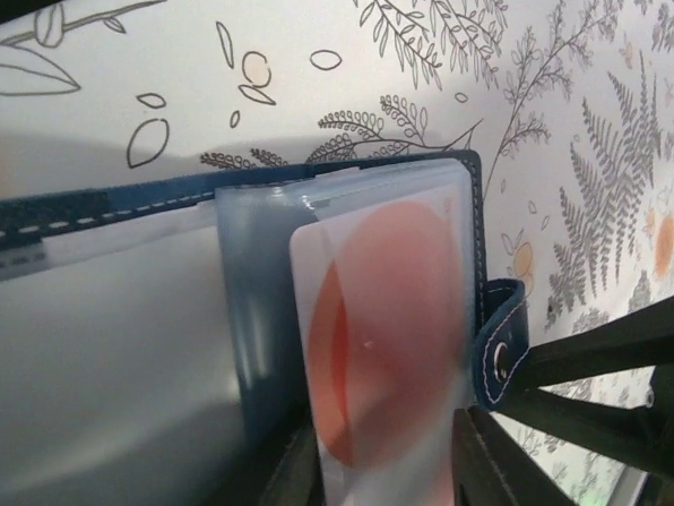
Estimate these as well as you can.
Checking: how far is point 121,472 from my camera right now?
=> about 7.9 centimeters
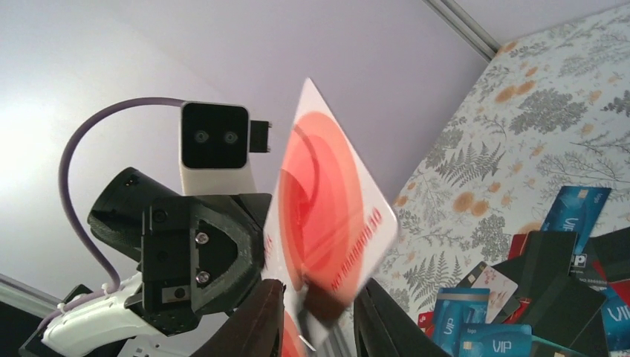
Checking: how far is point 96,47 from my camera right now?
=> about 59.4 centimeters
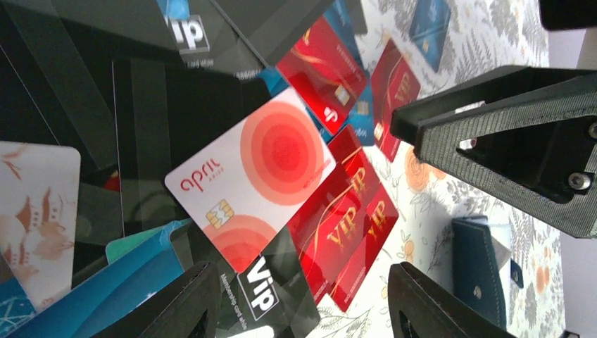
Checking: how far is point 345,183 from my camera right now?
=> about 19.1 centimeters
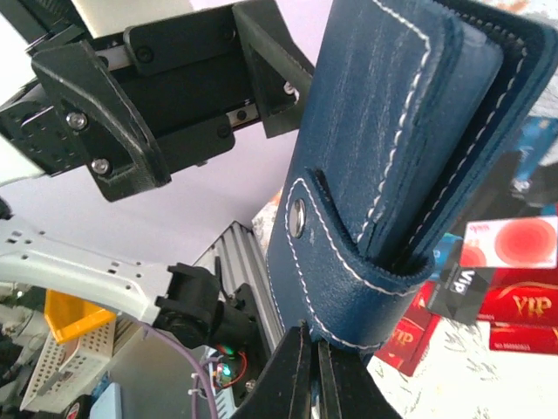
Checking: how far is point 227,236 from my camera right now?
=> about 81.0 centimeters
